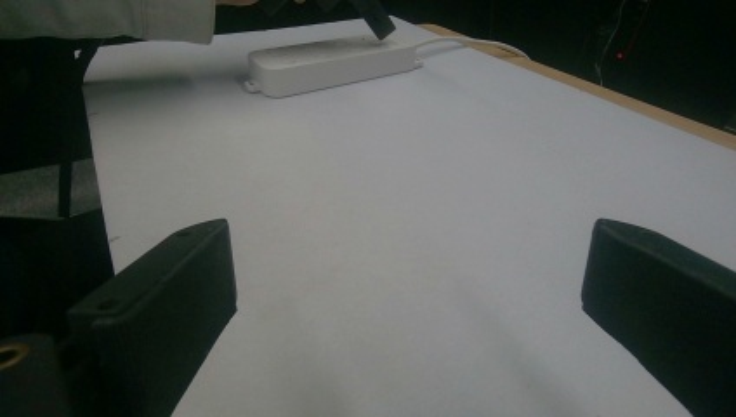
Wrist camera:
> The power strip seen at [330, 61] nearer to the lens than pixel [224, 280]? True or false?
False.
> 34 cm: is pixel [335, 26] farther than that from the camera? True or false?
True.
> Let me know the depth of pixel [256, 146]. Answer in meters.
About 0.324 m.
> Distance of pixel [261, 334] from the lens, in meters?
About 0.187 m.
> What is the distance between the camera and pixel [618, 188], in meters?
About 0.304 m.
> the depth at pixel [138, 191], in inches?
About 10.6 in.
